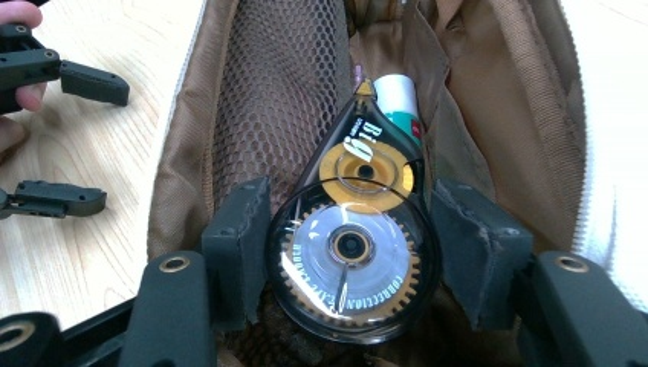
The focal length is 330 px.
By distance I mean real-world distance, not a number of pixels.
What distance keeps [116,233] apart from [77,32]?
222 millimetres

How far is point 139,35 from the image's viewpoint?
0.282 meters

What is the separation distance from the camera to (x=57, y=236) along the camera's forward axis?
206 millimetres

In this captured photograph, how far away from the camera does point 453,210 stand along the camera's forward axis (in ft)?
0.272

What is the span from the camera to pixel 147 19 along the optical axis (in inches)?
11.45

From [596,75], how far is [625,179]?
66mm

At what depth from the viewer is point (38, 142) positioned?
9.72 inches

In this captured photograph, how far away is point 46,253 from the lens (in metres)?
0.202

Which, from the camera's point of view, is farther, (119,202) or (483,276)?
(119,202)

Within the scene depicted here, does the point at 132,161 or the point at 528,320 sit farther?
the point at 132,161

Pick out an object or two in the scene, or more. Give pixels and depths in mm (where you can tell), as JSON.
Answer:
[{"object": "yellow spool", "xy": [393, 173]}, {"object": "white tube", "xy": [396, 98], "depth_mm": 171}]

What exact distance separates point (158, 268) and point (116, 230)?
0.166 m

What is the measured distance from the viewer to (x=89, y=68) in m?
0.223

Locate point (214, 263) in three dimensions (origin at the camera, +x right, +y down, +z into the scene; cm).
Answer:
(-2.2, 1.7, 6.9)

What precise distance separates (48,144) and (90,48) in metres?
0.099

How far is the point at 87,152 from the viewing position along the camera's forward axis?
23.3 centimetres

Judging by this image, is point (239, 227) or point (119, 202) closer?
point (239, 227)

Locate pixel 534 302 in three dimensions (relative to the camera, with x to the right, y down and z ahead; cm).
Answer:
(4.1, 2.3, 6.3)
